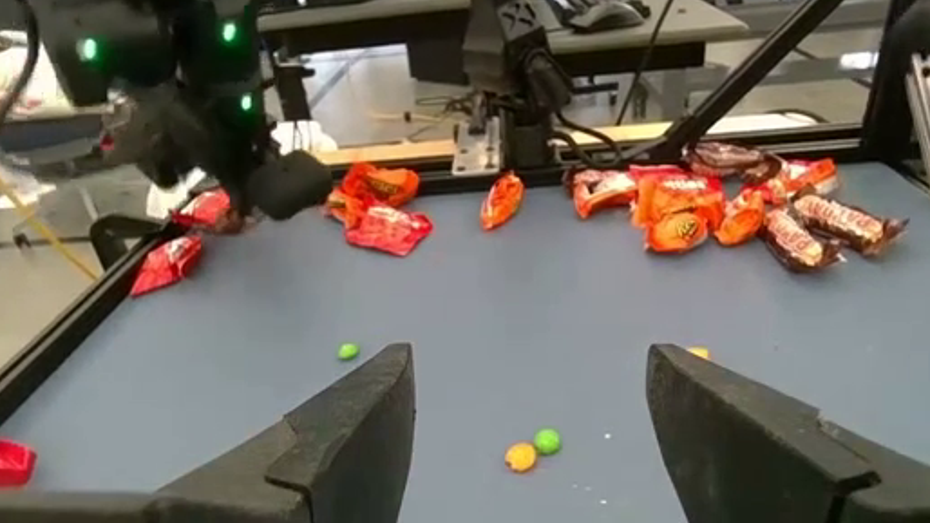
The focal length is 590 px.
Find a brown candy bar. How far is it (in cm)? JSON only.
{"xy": [831, 218], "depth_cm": 46.7}
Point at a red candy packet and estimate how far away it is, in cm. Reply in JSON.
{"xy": [172, 261], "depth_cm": 51.5}
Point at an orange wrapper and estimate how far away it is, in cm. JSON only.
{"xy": [505, 194], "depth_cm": 56.2}
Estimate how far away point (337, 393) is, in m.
0.083
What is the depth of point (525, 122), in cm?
60.4
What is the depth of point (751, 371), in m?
0.355
